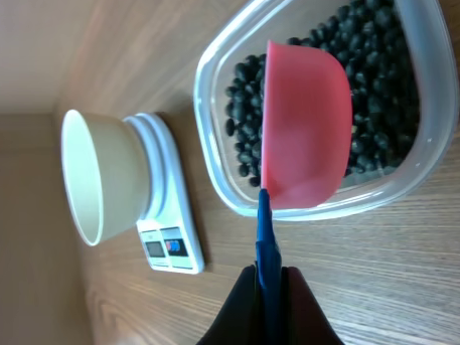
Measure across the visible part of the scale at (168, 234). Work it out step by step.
Actual span ≈ 21.3 cm
Edge pixels: (139, 114), (176, 272)
Span in pixels = √((176 − 139)² + (272 − 114)²) = 162 px
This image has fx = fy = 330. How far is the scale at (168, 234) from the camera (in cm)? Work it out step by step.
Depth = focal length × actual span ÷ span in pixels = 330 × 21.3 ÷ 162 = 43.4 cm
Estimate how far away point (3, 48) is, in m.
0.649
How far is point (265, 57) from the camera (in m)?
0.211
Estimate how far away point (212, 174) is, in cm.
22.5
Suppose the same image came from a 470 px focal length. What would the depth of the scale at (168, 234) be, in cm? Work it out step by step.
Depth = focal length × actual span ÷ span in pixels = 470 × 21.3 ÷ 162 = 61.8 cm
